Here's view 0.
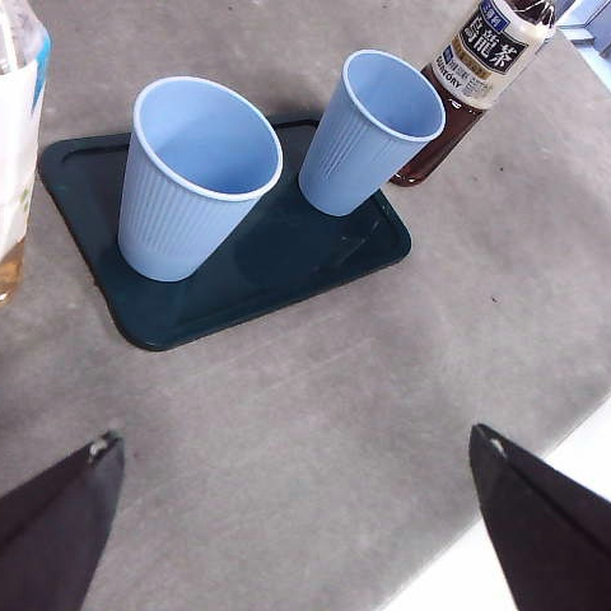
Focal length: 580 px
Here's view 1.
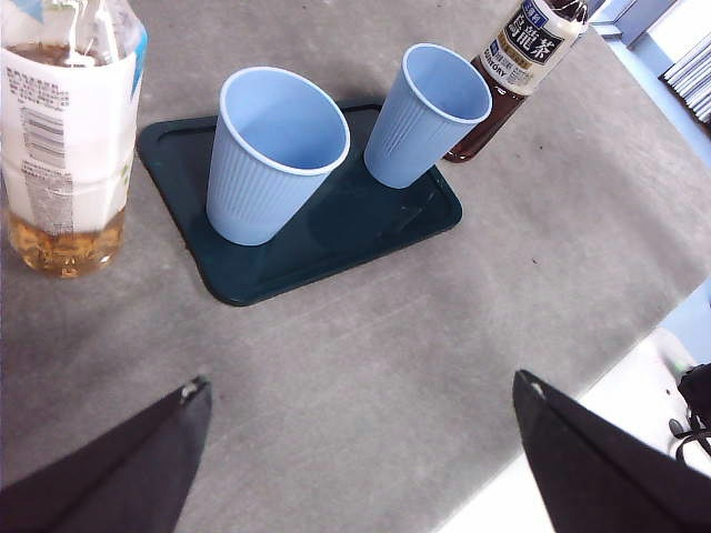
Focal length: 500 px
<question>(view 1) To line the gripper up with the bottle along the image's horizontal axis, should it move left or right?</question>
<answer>Right</answer>
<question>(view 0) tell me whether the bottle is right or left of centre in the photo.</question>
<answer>Right</answer>
